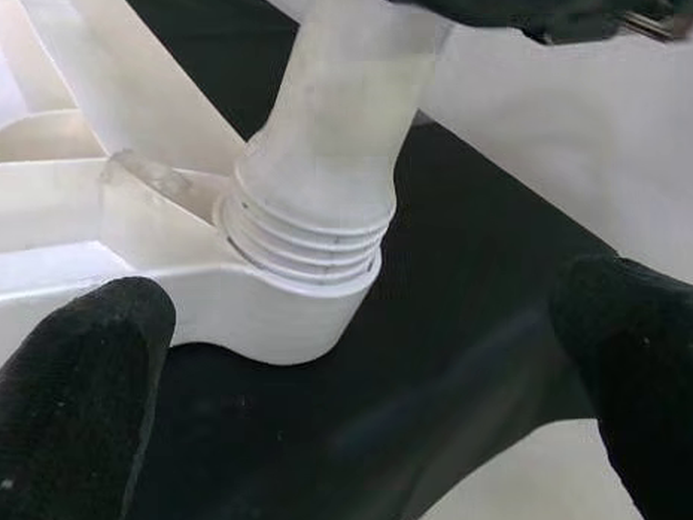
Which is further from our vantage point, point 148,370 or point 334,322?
point 334,322

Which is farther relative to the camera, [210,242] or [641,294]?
[210,242]

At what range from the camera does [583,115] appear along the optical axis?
0.480 metres

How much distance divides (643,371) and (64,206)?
0.661 ft

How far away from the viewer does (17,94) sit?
293 mm

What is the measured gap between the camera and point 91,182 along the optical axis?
0.222m

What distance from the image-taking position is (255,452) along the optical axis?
219 mm

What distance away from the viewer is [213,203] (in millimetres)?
240

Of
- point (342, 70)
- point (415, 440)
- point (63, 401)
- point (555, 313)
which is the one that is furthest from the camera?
point (415, 440)

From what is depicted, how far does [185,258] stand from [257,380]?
55 millimetres

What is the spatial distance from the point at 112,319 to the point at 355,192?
135 millimetres

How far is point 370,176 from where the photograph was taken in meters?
0.206

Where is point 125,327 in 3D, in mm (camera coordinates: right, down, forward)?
(-30, 9, 81)

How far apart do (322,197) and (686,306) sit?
139 millimetres

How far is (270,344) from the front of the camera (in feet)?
0.778

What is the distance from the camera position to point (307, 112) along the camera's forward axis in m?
0.188

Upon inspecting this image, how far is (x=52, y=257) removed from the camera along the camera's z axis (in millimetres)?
219

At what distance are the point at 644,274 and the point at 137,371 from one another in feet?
0.236

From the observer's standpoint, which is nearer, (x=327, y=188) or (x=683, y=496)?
(x=683, y=496)

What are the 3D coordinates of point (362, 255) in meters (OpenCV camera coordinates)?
(0.006, -0.002, 0.225)

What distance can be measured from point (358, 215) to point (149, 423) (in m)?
0.132

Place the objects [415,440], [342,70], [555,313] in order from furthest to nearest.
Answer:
1. [415,440]
2. [342,70]
3. [555,313]

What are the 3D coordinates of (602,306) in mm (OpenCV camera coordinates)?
(36, 6, 88)
